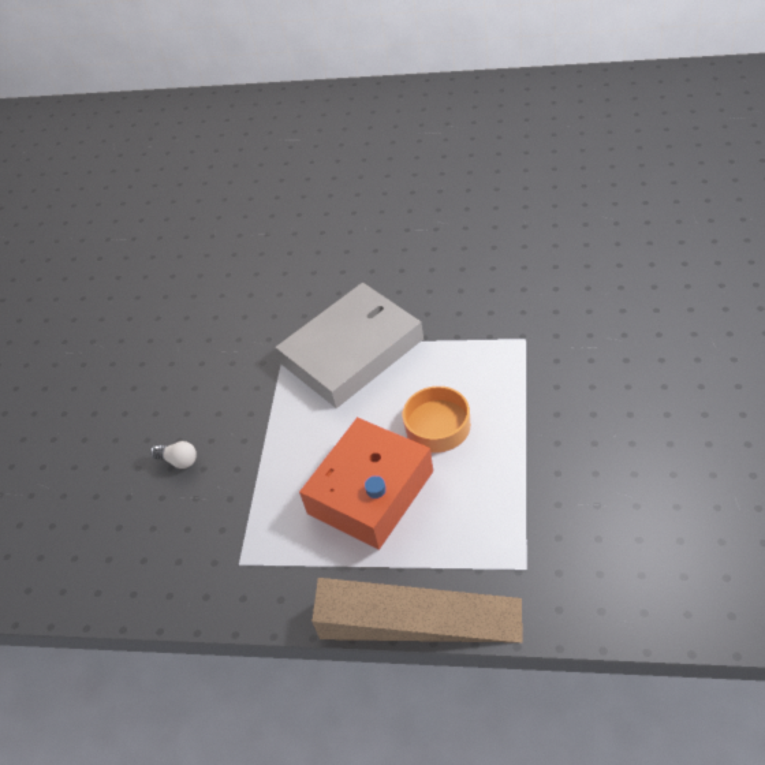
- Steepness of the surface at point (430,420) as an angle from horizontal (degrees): 0
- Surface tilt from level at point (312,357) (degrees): 0
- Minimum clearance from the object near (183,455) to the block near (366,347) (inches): 6.3
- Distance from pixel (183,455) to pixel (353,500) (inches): 8.9
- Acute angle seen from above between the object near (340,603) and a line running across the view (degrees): 5
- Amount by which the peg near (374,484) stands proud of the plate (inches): 0.5
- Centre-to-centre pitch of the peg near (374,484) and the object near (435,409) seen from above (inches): 5.2
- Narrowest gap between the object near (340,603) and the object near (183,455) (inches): 9.5
